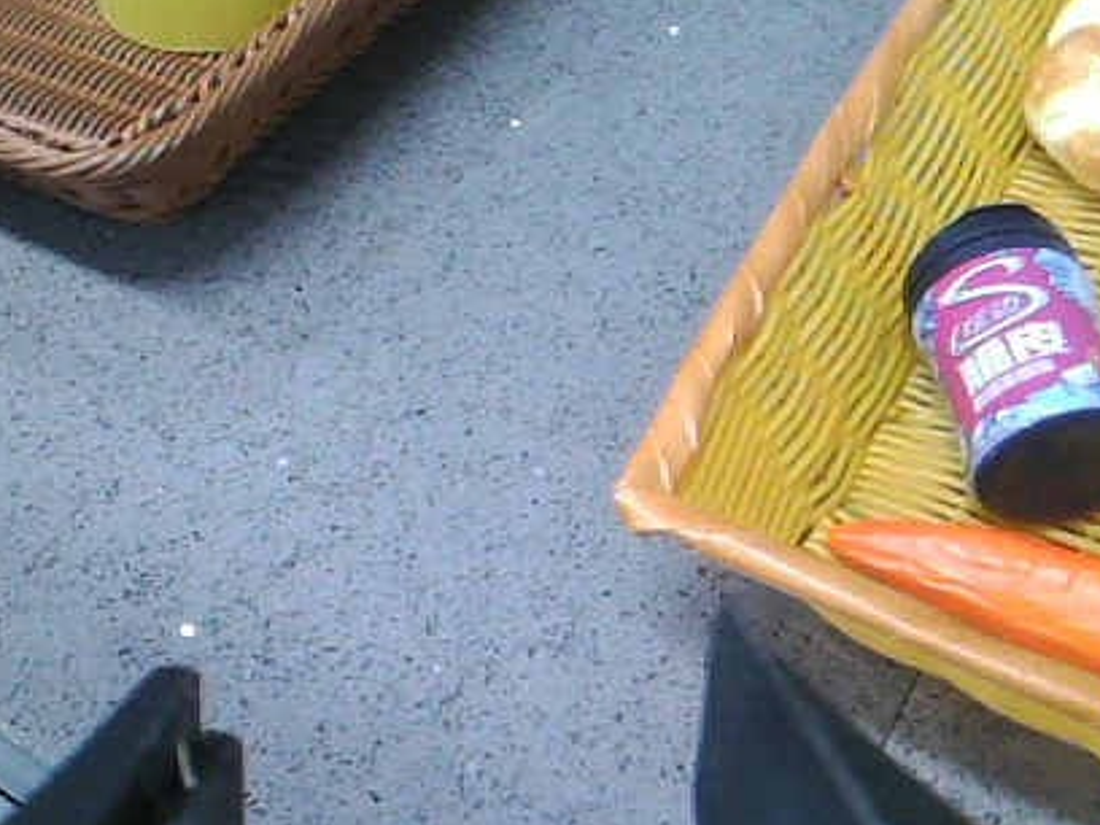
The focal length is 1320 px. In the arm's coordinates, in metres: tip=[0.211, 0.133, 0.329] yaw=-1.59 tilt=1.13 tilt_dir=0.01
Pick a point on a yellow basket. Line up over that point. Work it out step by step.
Yellow basket: at (804, 421)
Where the gripper would land: below the picture
Offset right in the picture ≈ 0.083 m
Offset up in the picture ≈ 0.189 m
Picture right, in the arm's axes = (cos(yaw), sin(yaw)) = (cos(-1.59), sin(-1.59)) = (-0.019, -1.000)
Picture up, in the arm's axes = (-sin(yaw), cos(yaw)) = (1.000, -0.019)
Move = offset right · picture right + offset up · picture up = 0.083 · (-0.019, -1.000) + 0.189 · (1.000, -0.019) = (0.187, -0.087) m
New position = tip + move = (0.211, 0.133) + (0.187, -0.087) = (0.398, 0.046) m
Length of the move = √(0.187² + (-0.087)²) = 0.206 m
Already lined up (within 0.02 m)? 0.206 ≥ 0.02, so no
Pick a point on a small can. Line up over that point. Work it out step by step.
Small can: at (1063, 435)
Where the gripper would land: below the picture
Offset right in the picture ≈ 0.141 m
Offset up in the picture ≈ 0.166 m
Picture right, in the arm's axes = (cos(yaw), sin(yaw)) = (cos(-1.59), sin(-1.59)) = (-0.019, -1.000)
Picture up, in the arm's axes = (-sin(yaw), cos(yaw)) = (1.000, -0.019)
Move = offset right · picture right + offset up · picture up = 0.141 · (-0.019, -1.000) + 0.166 · (1.000, -0.019) = (0.163, -0.144) m
New position = tip + move = (0.211, 0.133) + (0.163, -0.144) = (0.374, -0.011) m
Length of the move = √(0.163² + (-0.144)²) = 0.217 m
Already lined up (within 0.02 m)? 0.217 ≥ 0.02, so no
